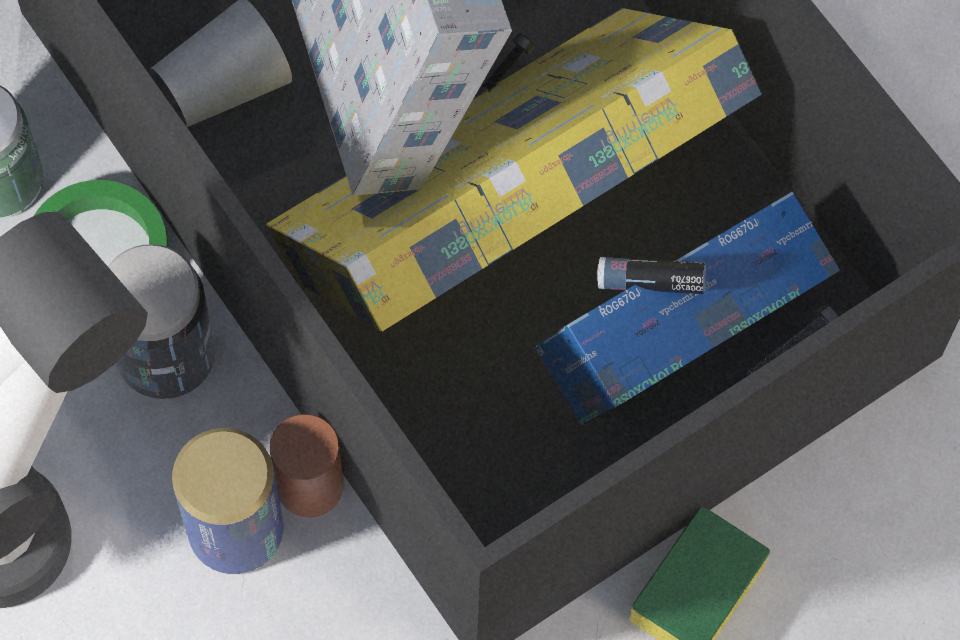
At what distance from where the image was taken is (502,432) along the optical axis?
1.908m

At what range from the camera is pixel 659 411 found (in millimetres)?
1915

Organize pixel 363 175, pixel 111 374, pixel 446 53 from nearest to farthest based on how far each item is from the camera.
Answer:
pixel 446 53
pixel 363 175
pixel 111 374

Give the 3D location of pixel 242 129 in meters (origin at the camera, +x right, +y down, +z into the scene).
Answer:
(-0.173, -0.139, 1.992)

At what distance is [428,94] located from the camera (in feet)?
5.653

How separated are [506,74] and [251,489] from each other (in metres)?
0.416

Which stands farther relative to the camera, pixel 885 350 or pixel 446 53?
pixel 885 350

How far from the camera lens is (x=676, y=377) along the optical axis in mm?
1925

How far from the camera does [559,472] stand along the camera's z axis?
1898 mm

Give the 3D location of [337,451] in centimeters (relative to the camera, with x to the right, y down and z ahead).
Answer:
(-9.5, 8.8, 181.7)

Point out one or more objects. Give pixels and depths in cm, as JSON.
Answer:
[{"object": "can", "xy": [228, 500], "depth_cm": 176.2}, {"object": "box", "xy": [687, 322], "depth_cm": 181.2}]

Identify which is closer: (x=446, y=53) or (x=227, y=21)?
(x=446, y=53)

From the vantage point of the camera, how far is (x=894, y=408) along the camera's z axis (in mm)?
1921

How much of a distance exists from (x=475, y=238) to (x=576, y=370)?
11.1 cm

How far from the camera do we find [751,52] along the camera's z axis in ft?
6.243

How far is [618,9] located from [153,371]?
17.90 inches

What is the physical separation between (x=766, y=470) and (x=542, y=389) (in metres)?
0.166

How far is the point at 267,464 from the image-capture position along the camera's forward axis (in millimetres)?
1773
